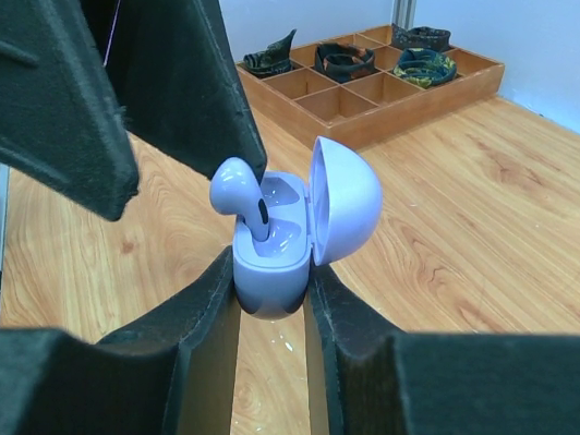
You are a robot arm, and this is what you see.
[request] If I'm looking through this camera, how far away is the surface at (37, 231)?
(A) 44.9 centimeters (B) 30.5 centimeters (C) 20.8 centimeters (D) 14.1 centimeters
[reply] A
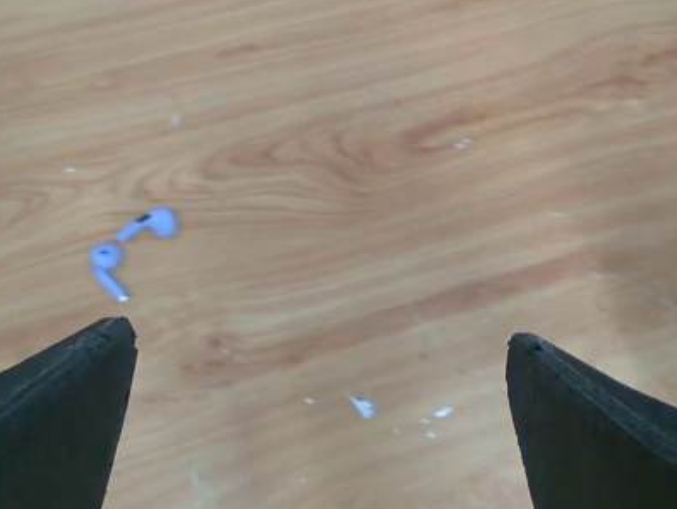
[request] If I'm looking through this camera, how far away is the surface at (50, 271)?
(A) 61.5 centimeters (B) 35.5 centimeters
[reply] B
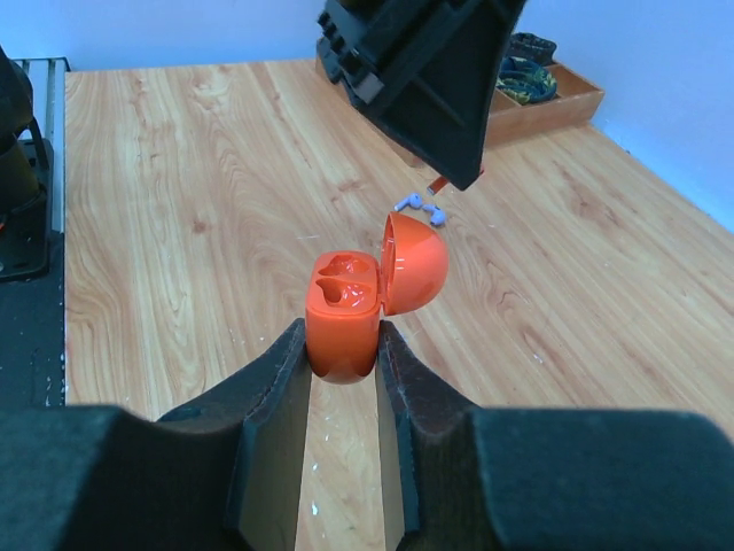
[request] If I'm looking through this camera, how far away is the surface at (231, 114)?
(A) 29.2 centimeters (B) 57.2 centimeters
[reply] B
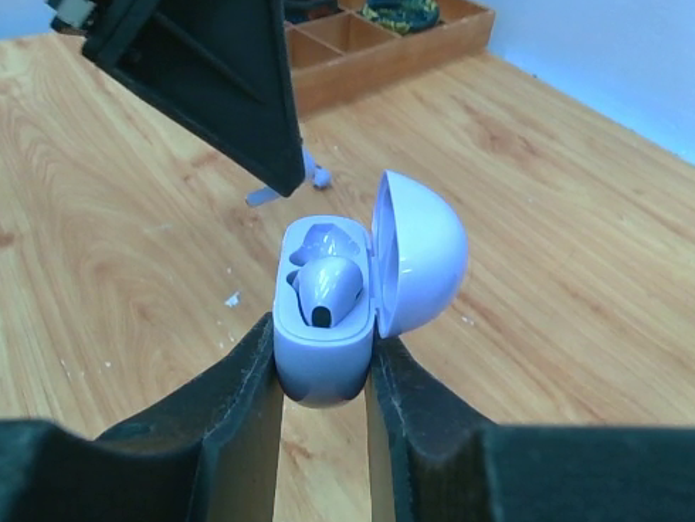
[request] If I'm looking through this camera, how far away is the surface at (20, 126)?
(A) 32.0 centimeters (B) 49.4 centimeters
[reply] B
